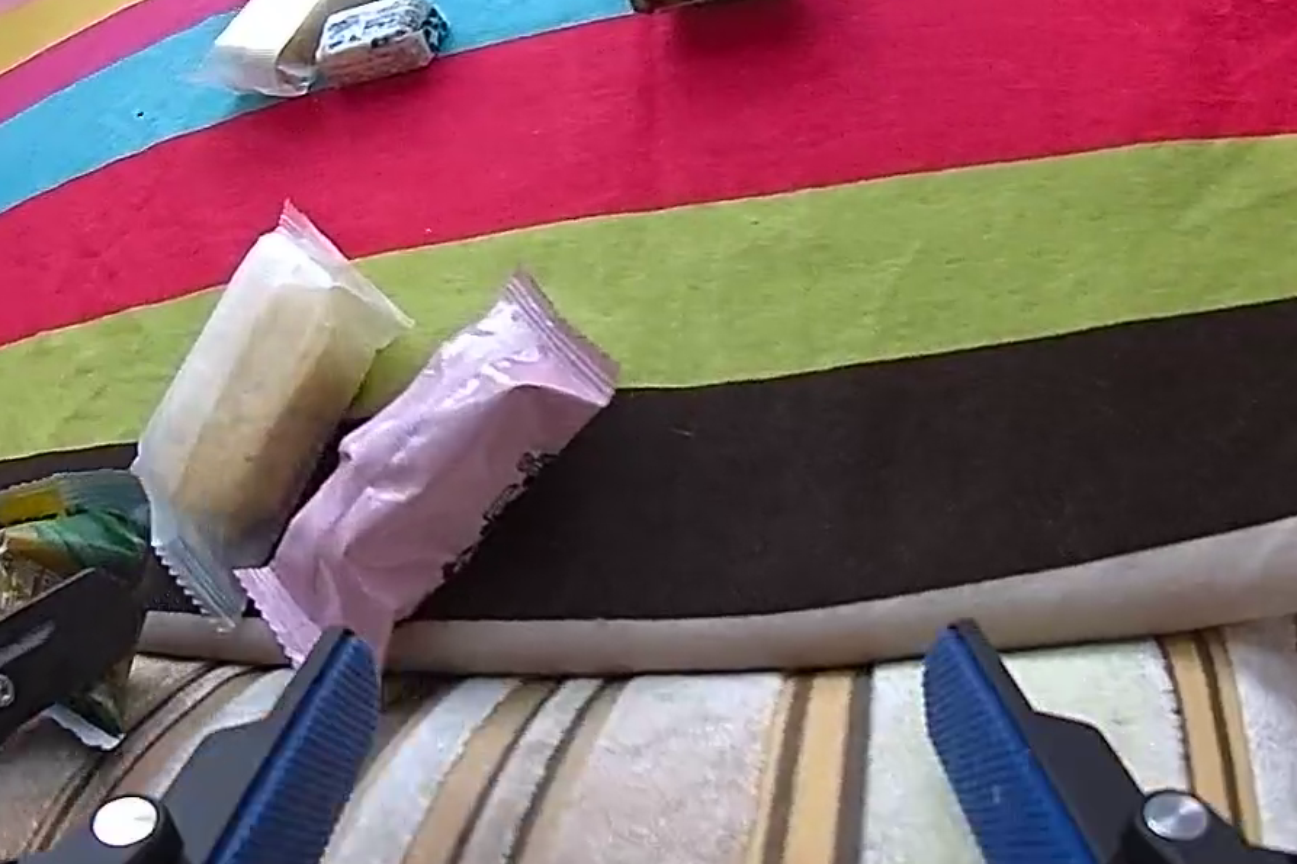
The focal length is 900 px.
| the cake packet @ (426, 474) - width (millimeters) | 31 |
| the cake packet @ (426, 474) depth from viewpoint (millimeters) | 155 |
